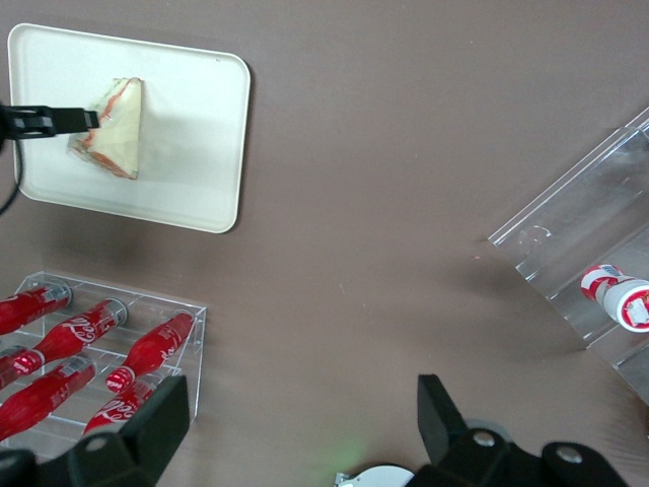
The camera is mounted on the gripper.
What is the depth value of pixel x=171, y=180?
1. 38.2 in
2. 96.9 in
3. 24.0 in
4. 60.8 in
3
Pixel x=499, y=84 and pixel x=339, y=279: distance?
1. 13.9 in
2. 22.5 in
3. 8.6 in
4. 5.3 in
1
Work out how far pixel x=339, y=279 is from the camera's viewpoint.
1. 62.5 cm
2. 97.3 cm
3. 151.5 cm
1
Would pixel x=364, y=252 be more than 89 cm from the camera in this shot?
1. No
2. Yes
1
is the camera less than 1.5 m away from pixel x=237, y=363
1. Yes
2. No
1
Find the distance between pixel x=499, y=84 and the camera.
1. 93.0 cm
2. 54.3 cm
2
